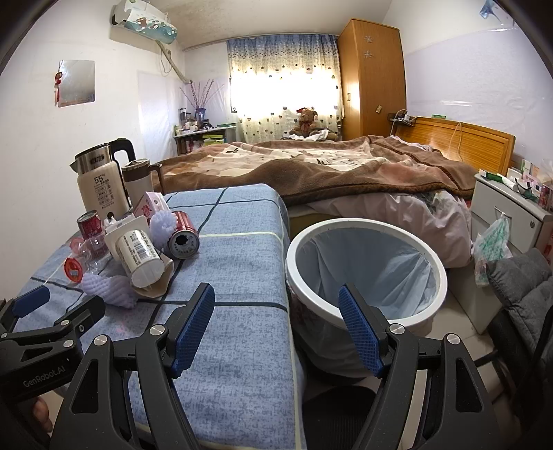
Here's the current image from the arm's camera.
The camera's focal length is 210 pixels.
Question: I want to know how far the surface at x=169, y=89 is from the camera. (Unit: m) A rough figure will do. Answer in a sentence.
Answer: The camera is separated from the surface at x=169, y=89 by 2.0 meters.

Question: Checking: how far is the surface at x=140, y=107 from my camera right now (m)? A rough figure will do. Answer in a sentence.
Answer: Looking through the camera, the surface at x=140, y=107 is about 1.5 meters away.

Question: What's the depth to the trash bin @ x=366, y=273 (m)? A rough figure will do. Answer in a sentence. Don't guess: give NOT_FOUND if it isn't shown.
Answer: The distance between the lens and the trash bin @ x=366, y=273 is 0.4 meters.

